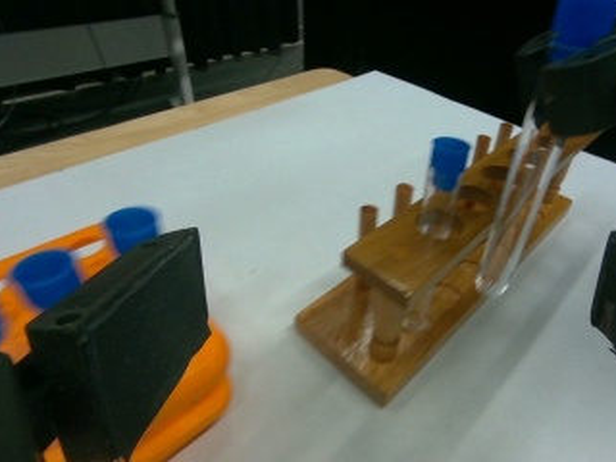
width (the test tube at (x=451, y=149)):
13 millimeters
the test tube at (x=451, y=149) major axis length:
43 millimeters
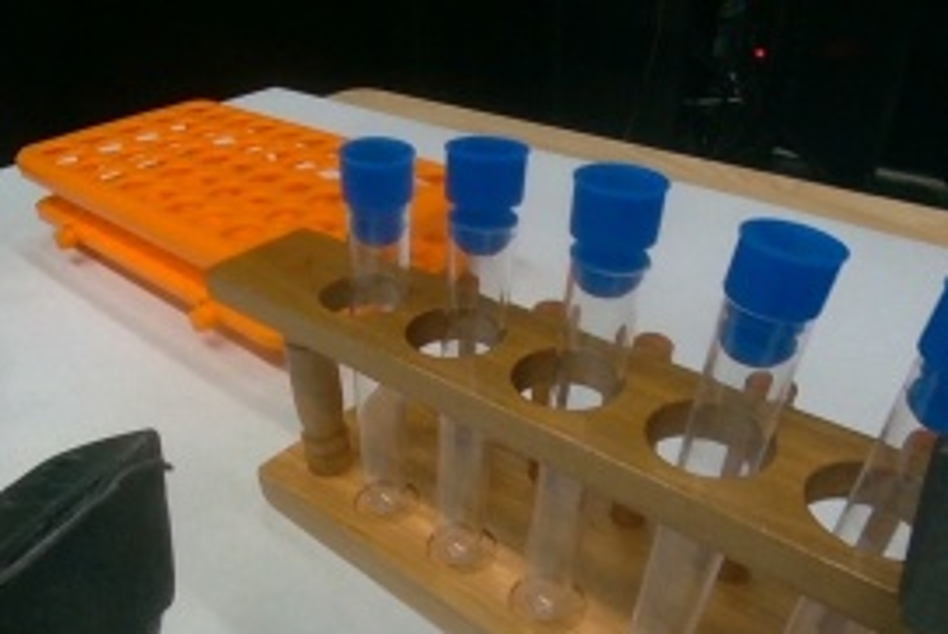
width (the blue cap at (x=379, y=159)):
14 millimeters
the blue cap at (x=379, y=159) major axis length:
22 millimeters
